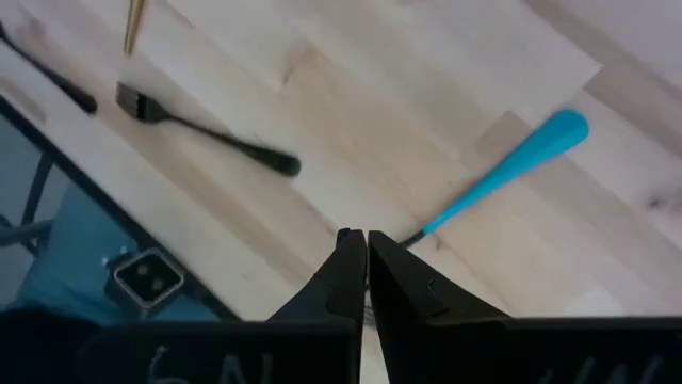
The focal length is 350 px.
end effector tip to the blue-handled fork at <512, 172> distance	0.137 m
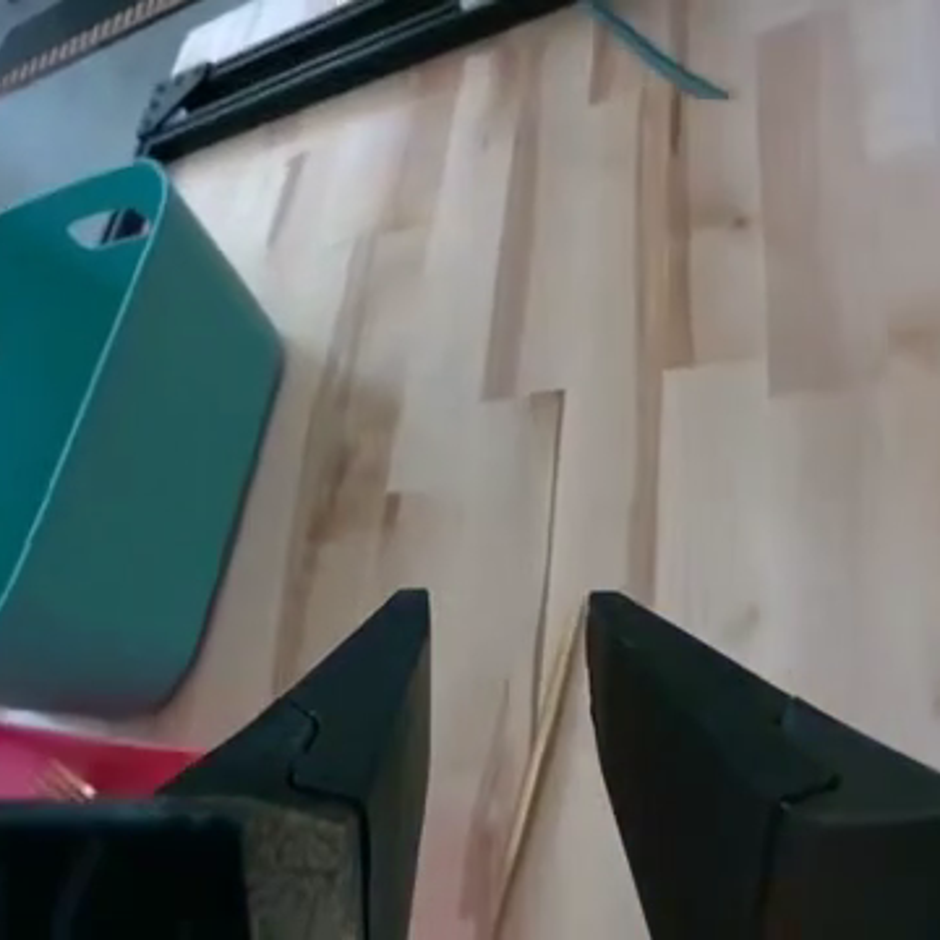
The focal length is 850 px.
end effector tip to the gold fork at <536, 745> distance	0.221 m
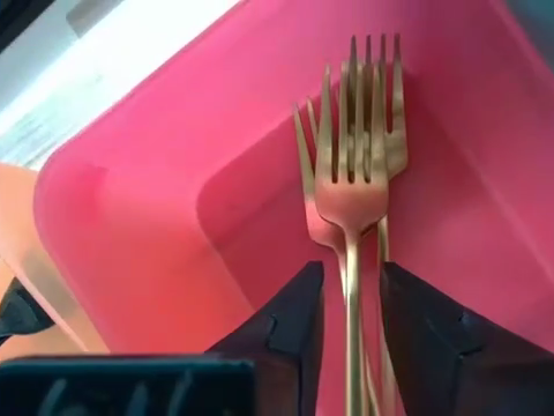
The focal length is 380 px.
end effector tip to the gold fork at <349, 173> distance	0.038 m
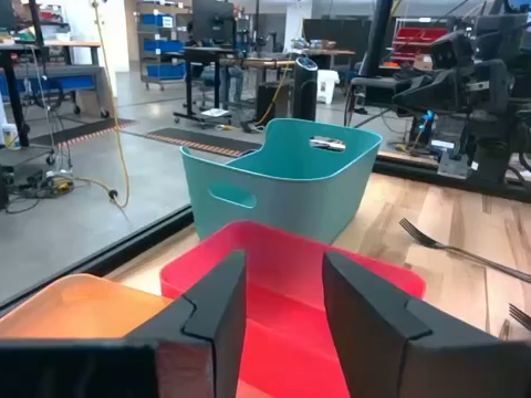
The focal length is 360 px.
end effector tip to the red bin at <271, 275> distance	0.263 m
